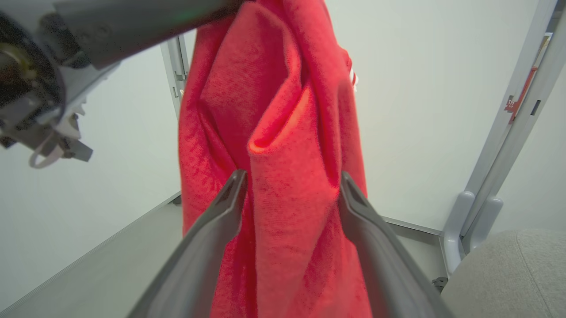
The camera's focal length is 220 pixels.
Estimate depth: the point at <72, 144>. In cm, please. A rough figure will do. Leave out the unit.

15

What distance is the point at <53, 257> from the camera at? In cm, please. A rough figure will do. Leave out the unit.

52

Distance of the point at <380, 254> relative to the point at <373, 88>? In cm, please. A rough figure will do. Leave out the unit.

60

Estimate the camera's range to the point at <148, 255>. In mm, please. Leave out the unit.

682

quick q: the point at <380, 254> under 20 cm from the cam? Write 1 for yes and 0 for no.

1

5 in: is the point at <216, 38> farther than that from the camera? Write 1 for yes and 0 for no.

0

